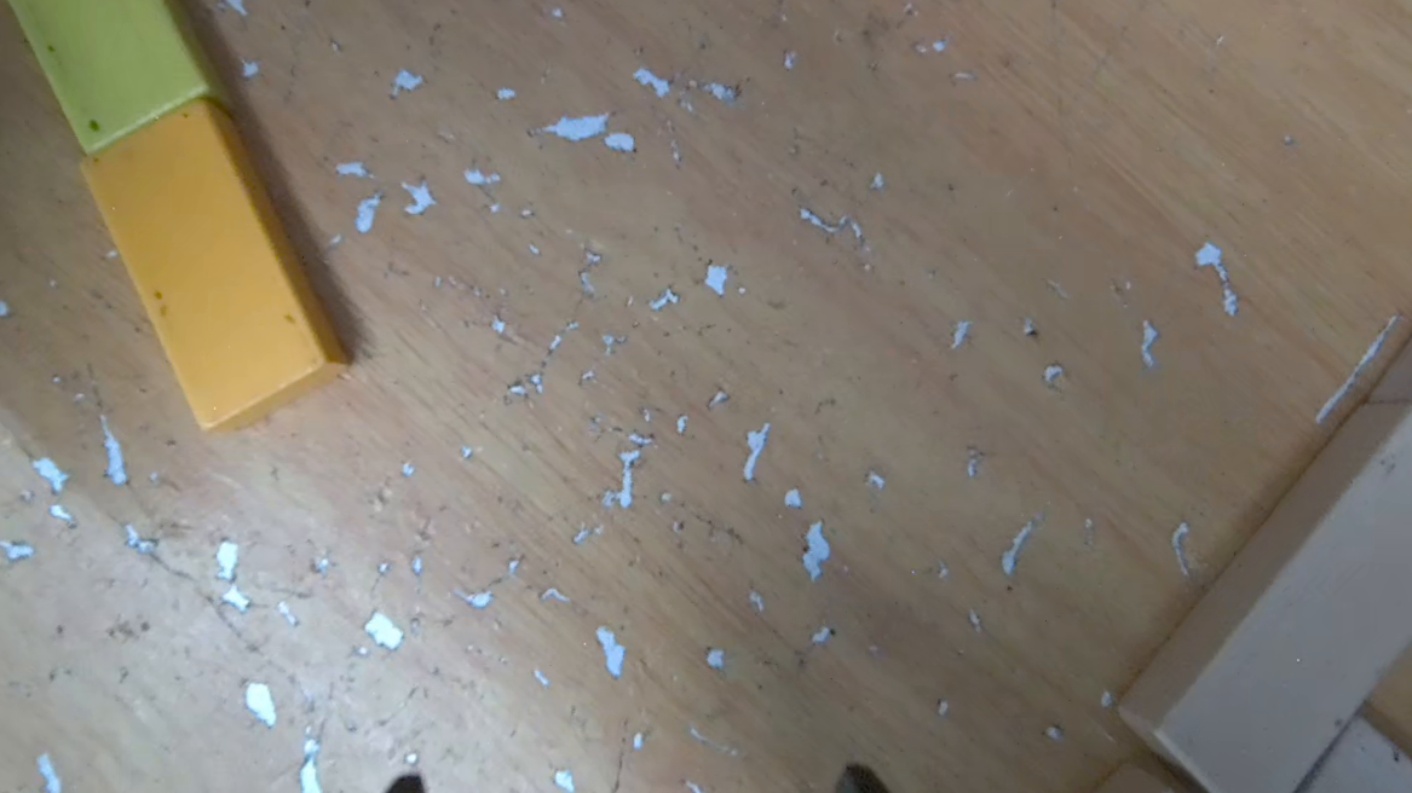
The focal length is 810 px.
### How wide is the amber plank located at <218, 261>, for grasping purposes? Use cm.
3.1

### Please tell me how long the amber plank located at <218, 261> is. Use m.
0.061

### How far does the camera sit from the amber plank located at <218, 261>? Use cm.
16.8

